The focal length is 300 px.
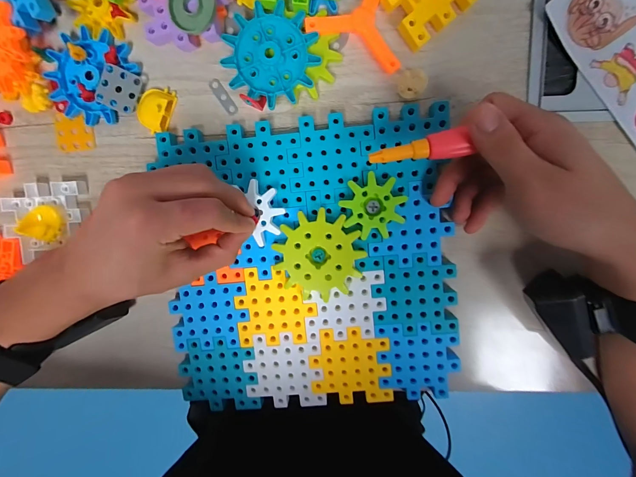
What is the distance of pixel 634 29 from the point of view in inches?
9.06

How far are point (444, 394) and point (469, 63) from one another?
27.9cm

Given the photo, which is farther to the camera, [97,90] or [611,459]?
[611,459]

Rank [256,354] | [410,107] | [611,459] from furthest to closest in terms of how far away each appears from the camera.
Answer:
[611,459] → [256,354] → [410,107]

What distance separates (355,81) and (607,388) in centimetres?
33.1

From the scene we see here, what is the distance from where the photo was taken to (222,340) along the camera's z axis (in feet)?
0.891

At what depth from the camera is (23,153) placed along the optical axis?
274 millimetres

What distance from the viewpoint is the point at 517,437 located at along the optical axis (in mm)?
457

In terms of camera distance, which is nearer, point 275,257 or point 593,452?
point 275,257

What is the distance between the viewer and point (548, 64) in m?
0.240

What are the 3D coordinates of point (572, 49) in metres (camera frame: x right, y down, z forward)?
(0.198, -0.147, 0.236)

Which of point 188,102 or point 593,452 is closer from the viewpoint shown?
point 188,102

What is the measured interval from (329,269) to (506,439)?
1.499ft

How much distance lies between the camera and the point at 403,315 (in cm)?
26.1

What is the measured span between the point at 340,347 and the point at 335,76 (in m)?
0.230

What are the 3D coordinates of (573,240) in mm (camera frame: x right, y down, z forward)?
(153, 1, 181)

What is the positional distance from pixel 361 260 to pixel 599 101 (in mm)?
227

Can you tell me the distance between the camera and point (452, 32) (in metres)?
0.245

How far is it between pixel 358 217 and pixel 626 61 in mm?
239

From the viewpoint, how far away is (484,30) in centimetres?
24.4

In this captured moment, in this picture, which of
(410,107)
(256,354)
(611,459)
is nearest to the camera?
(410,107)

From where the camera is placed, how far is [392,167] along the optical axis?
9.77 inches

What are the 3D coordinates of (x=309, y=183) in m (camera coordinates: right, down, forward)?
(-0.007, -0.046, 0.253)
